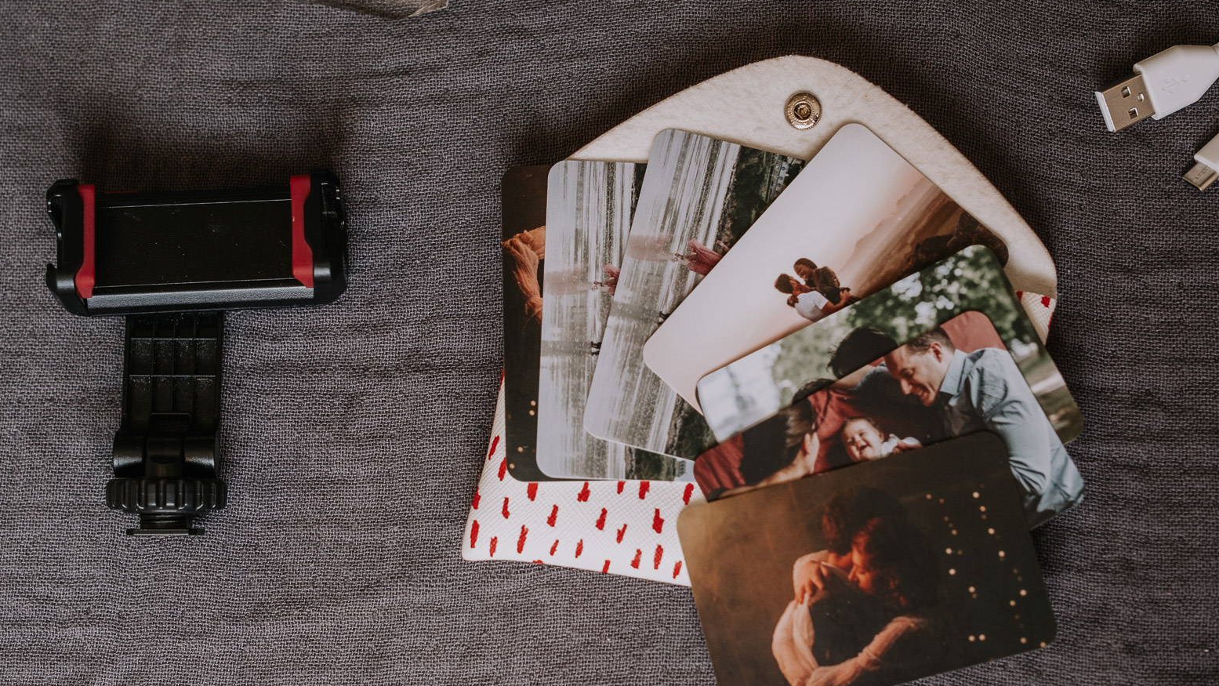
Find the distance between the black phone holder clamp and the camera. Use centimetres.
=> 29.9
the black phone holder clamp how wide
Use centimetres.
=> 7.5
